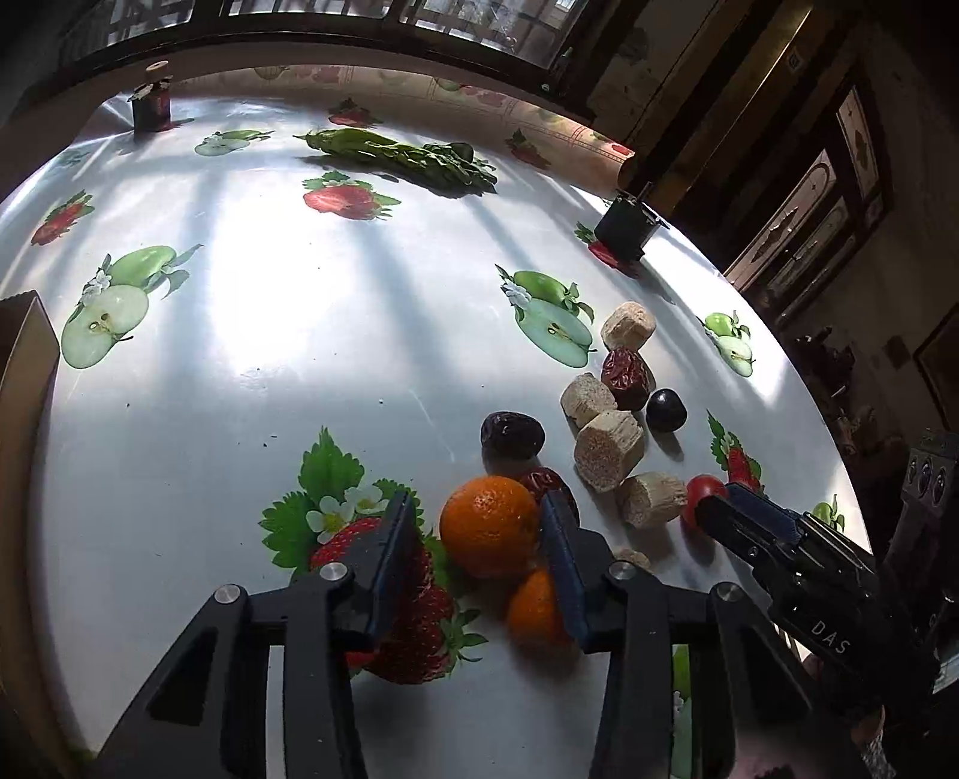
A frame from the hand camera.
Q1. Does the beige chunk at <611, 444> measure over 0.8 in across? Yes or no?
A1. Yes

Q2. As the camera sees it, how much left or right, up or down, and forward or back does the beige chunk at <611, 444> need to travel to get to the cherry tomato at <704, 485>?
A2. 2.7 in to the right / 1.1 in down / 0.9 in forward

